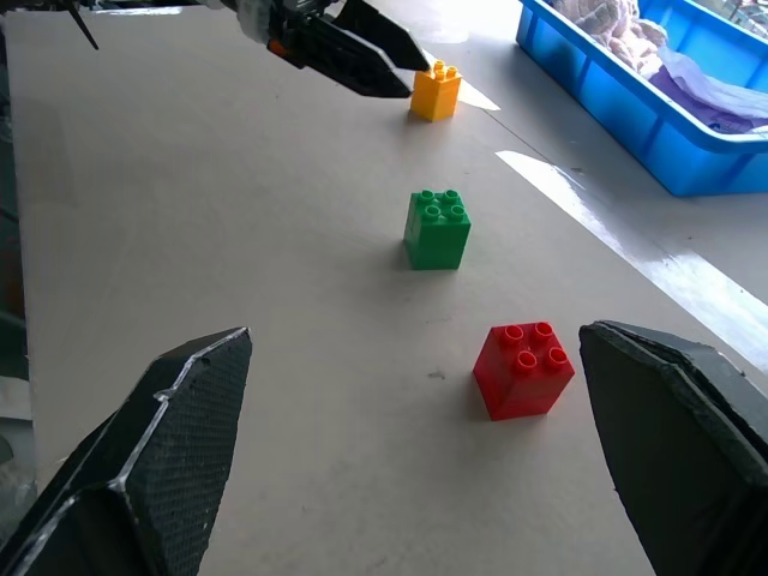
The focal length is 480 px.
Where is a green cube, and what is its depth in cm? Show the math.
Location: (438, 222)
Edge pixels: (437, 193), (437, 269)
Size in the image = 269 - 193 = 76 px
Physical size ~ 4.6 cm
Distance = focal length * physical size / size in the image = 480 * 4.6 / 76 = 29.1 cm
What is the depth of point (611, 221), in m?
0.353
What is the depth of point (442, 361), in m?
0.248
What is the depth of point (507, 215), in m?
0.341
